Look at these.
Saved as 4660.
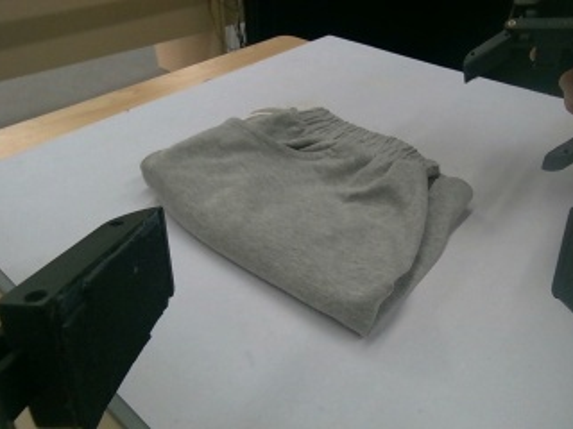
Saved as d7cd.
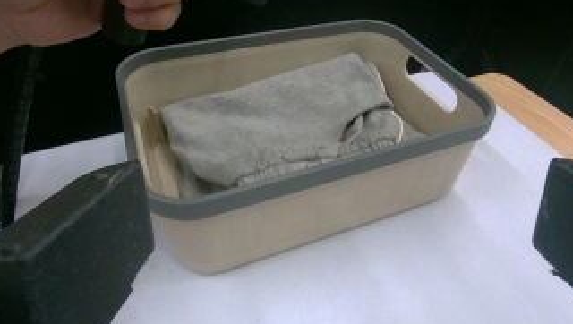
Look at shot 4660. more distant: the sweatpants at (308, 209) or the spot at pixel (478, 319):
The sweatpants at (308, 209).
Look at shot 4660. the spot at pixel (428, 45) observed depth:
99.4cm.
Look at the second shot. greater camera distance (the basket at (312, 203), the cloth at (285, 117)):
The cloth.
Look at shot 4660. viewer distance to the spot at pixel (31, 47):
143.1cm.
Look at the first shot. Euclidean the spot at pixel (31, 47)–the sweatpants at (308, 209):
156.8cm.
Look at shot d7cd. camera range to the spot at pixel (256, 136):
35.5cm.
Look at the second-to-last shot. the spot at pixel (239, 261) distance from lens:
27.1cm.
